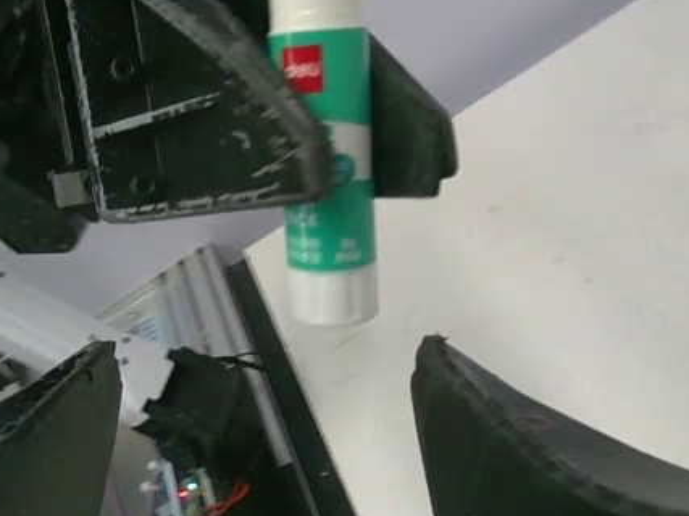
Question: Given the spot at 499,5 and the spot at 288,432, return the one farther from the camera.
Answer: spot at 499,5

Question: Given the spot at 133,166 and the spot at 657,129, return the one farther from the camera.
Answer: spot at 657,129

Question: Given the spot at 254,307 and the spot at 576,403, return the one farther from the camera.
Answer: spot at 254,307

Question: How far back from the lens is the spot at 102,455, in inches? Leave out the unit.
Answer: 4.8

